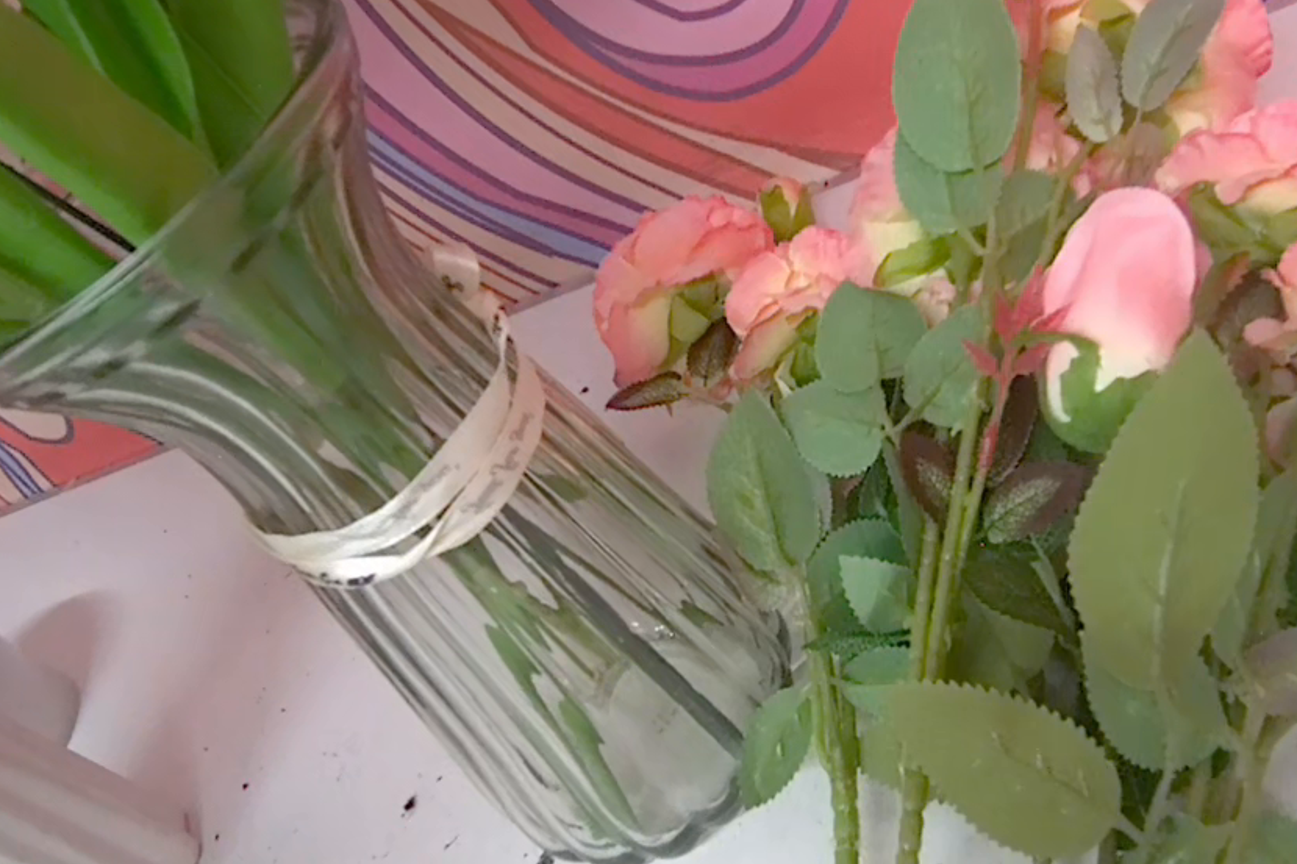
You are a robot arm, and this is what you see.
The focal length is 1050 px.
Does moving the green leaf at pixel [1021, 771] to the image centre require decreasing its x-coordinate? yes
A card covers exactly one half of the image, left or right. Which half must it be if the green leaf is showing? left
